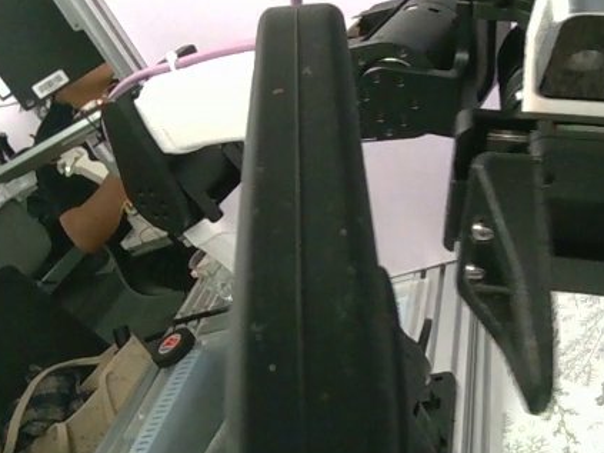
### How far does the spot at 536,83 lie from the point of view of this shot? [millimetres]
roughly 200 mm

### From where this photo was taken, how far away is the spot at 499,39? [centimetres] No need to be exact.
roughly 30 cm

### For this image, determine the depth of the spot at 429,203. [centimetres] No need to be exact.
roughly 82 cm

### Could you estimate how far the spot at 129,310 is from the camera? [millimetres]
roughly 3058 mm

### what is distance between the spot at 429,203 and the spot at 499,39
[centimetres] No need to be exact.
roughly 53 cm

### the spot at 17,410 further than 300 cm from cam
no

